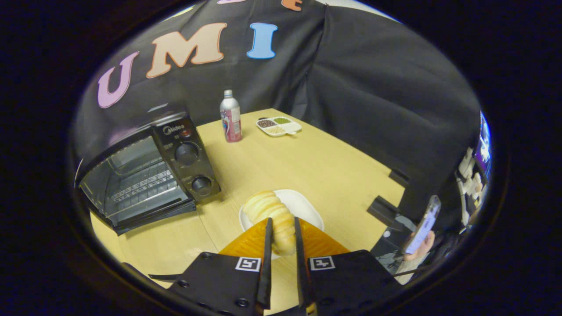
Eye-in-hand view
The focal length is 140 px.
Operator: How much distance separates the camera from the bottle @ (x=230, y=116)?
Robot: I'd estimate 40.3 centimetres.
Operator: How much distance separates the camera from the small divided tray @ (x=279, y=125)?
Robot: I'd estimate 54.6 centimetres.
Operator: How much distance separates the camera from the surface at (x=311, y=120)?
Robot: I'd estimate 90.7 centimetres.
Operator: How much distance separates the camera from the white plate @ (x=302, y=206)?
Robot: I'd estimate 27.2 centimetres.
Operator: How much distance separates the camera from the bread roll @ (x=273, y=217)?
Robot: I'd estimate 14.4 centimetres.
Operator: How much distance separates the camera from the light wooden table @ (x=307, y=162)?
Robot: I'd estimate 39.3 centimetres.
